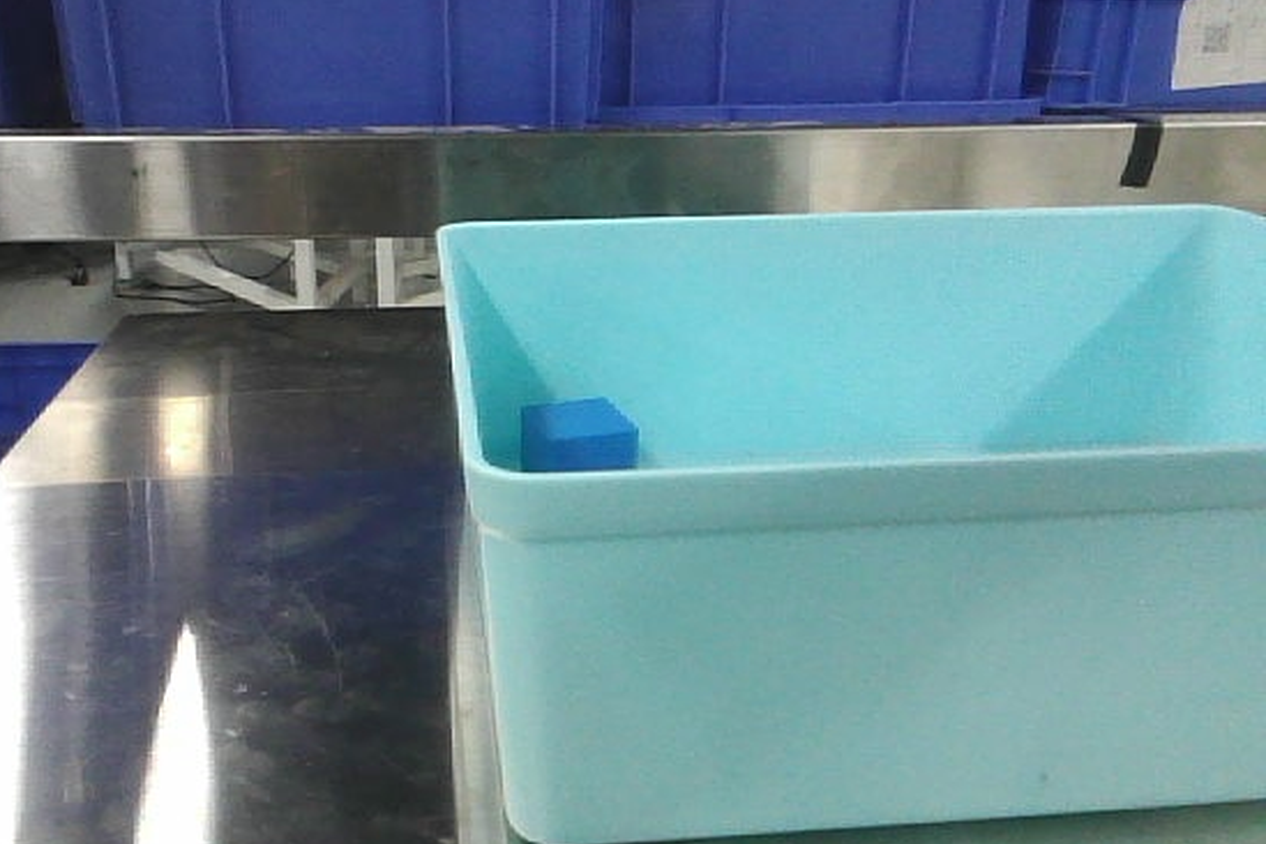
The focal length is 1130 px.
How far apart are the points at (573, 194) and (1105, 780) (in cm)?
47.7
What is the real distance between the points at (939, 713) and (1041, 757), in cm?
3.1
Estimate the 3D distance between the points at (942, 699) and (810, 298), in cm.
23.3
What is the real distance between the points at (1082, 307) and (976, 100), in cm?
44.8
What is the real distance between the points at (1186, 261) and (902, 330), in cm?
12.2
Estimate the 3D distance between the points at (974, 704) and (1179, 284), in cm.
30.0
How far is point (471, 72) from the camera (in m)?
0.722
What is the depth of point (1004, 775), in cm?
27.0
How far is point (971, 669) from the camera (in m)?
0.257
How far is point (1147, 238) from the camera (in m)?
0.467
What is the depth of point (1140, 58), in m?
0.869
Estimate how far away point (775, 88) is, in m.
0.839
